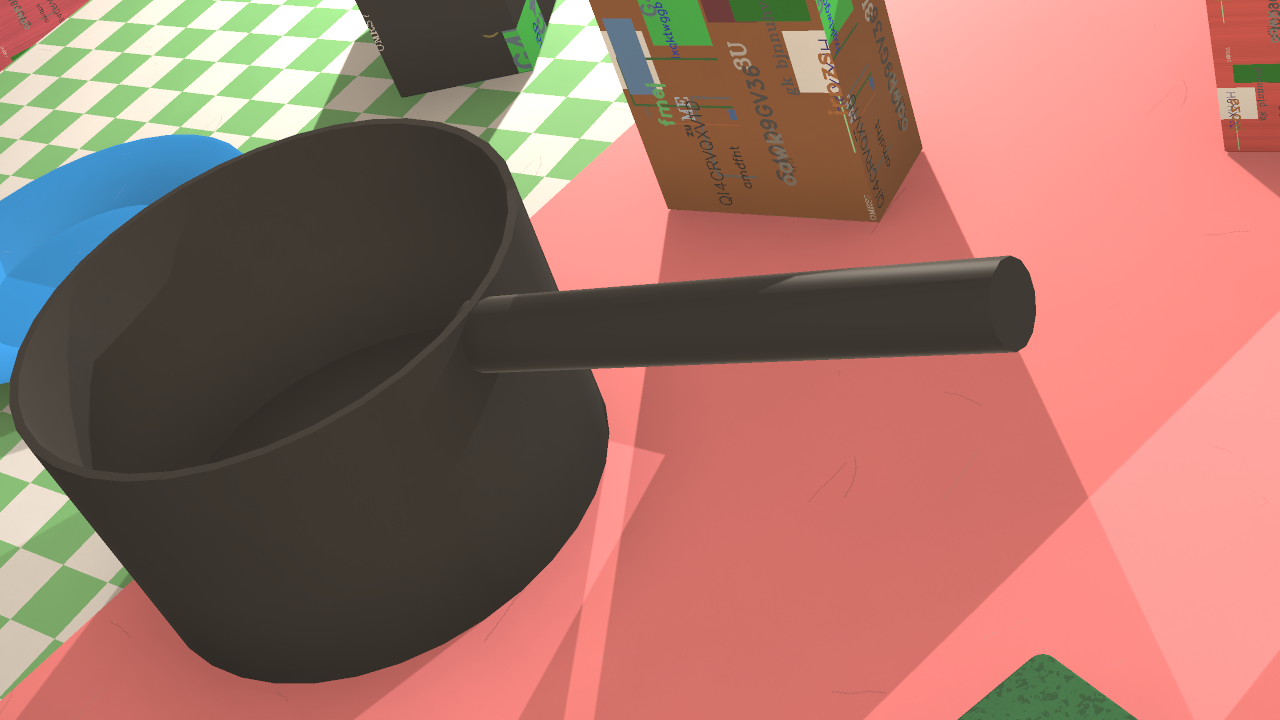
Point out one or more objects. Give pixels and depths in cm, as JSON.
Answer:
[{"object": "pot", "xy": [433, 449], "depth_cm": 50.0}]

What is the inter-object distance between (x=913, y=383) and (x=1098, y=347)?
5.8cm

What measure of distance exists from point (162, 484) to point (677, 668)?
6.05 inches

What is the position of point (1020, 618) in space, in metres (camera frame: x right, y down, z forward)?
(0.103, 0.070, 0.475)

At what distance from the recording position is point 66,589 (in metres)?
0.616

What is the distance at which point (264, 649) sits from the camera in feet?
1.751

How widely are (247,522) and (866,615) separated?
6.94 inches

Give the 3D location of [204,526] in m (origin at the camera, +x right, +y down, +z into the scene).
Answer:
(-0.123, 0.047, 0.494)

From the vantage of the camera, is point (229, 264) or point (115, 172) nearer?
point (229, 264)

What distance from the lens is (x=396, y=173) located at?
1.996ft

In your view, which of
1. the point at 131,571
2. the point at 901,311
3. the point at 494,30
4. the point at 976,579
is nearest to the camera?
the point at 901,311

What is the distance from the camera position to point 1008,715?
411 millimetres

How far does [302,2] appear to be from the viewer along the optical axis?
0.925 meters

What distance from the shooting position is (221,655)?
54.8 cm

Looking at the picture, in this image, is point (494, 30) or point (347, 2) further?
point (347, 2)

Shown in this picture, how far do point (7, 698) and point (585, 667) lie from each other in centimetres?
20.8

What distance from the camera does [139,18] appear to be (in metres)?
0.978

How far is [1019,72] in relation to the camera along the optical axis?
2.191 feet
